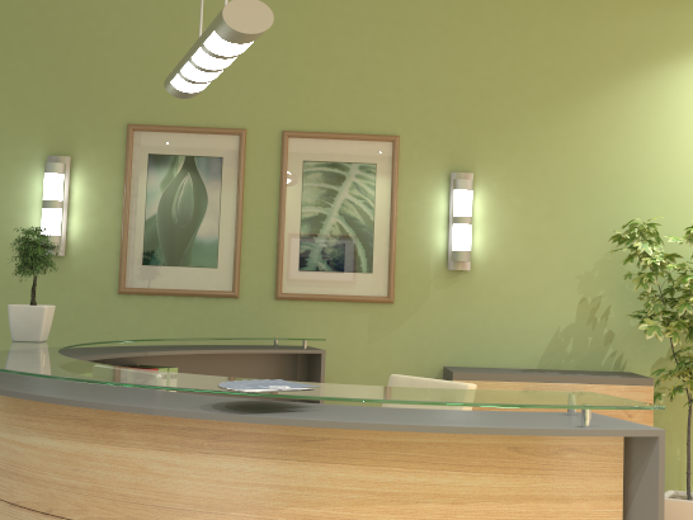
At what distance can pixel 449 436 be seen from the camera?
292 centimetres

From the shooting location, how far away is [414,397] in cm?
294

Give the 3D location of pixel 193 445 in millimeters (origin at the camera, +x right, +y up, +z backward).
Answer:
(-409, -497, -3076)

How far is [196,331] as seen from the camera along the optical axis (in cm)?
663

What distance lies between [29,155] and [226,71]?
1.25 metres

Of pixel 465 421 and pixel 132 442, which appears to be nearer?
pixel 465 421

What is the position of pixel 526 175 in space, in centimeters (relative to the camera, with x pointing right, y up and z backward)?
(108, 51, -671)

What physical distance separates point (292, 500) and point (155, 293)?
12.4ft

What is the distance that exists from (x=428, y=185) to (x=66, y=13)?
7.80 feet

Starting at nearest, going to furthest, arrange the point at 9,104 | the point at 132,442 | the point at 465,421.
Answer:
the point at 465,421 → the point at 132,442 → the point at 9,104

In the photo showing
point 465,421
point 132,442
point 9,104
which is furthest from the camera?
point 9,104

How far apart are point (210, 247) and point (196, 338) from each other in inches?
41.1

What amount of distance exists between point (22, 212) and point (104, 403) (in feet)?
12.3

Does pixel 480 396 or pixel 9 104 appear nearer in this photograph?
pixel 480 396

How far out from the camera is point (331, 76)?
669cm

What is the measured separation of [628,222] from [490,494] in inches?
148

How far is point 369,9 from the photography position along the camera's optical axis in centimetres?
670

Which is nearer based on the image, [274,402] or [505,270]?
[274,402]

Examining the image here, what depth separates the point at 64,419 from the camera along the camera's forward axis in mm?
3328

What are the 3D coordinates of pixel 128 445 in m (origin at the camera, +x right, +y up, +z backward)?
(-0.60, -0.51, -3.17)

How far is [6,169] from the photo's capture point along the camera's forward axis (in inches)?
261

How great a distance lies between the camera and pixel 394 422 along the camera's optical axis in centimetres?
289

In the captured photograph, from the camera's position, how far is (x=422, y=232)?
668 centimetres
